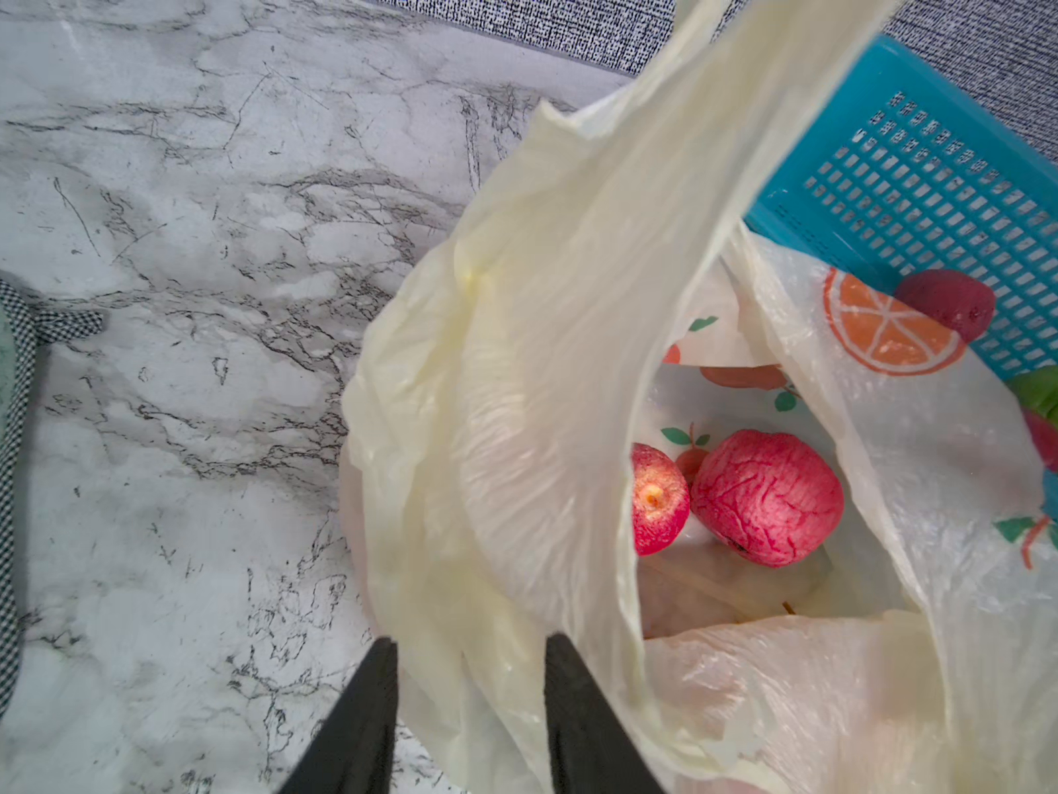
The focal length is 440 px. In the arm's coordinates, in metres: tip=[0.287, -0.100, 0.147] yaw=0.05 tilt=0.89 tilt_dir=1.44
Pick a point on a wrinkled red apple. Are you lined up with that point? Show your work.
Wrinkled red apple: at (659, 500)
Spot straight below the gripper: (403, 628)
Error right in the picture ≈ 0.113 m
Error up in the picture ≈ 0.052 m
Picture right, in the arm's axes = (cos(yaw), sin(yaw)) = (cos(0.05), sin(0.05)) = (0.999, 0.050)
Picture up, in the arm's axes = (-sin(yaw), cos(yaw)) = (-0.050, 0.999)
Move = error right × picture right + error up × picture up = 0.113 × (0.999, 0.050) + 0.052 × (-0.050, 0.999) = (0.110, 0.058) m
Goal = tip + move = (0.287, -0.100) + (0.110, 0.058) = (0.397, -0.042) m
Distance to move = √(0.110² + 0.058²) = 0.124 m
Lined up (within 0.02 m)? 0.124 ≥ 0.02, so no
